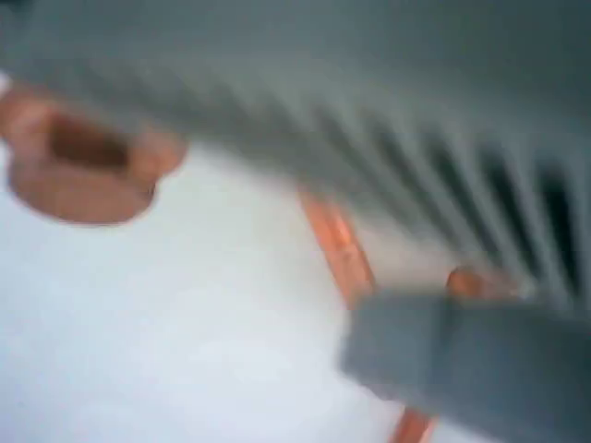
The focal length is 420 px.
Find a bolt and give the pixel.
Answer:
[337, 242]

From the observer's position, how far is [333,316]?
22.5cm

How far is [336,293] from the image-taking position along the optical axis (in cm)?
23.4

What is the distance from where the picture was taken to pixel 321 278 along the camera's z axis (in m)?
0.239
